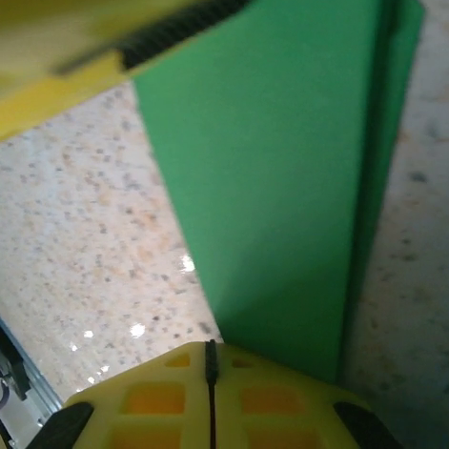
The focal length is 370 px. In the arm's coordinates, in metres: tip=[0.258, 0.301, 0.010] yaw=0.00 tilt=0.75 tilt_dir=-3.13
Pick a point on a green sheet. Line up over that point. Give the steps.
Green sheet: pixel (257, 111)
Spot straight below the gripper: (224, 352)
Offset right in the image ≈ 0.009 m
Offset up in the image ≈ 0.062 m
Image right, in the arm's axes = (cos(yaw), sin(yaw)) = (cos(0.00), sin(0.00)) = (1.000, 0.000)
Image up, in the arm's axes = (-sin(yaw), cos(yaw)) = (0.000, 1.000)
Move = offset right · image right + offset up · image up = 0.009 · (1.000, 0.000) + 0.062 · (0.000, 1.000) = (0.009, 0.062) m
Target = tip + move = (0.258, 0.301) + (0.009, 0.062) = (0.267, 0.363) m
Distance to move = √(0.009² + 0.062²) = 0.063 m
Lined up to begin with (within 0.02 m)? 0.063 ≥ 0.02, so no
